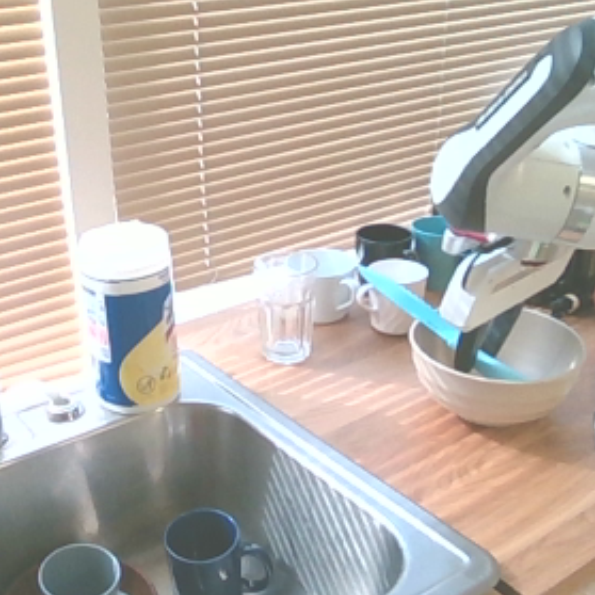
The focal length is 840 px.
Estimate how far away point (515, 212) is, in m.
0.741
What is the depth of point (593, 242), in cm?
74.9
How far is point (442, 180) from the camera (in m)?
0.758
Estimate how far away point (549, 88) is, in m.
0.609
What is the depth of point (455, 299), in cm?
86.7
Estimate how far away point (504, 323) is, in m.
0.977
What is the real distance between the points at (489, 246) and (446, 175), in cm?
13.6
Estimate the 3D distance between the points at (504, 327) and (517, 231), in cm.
25.4
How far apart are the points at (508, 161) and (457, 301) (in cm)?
21.5
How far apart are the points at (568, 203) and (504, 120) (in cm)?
11.7
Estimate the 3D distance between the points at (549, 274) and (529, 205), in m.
0.248
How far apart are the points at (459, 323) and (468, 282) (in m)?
0.045
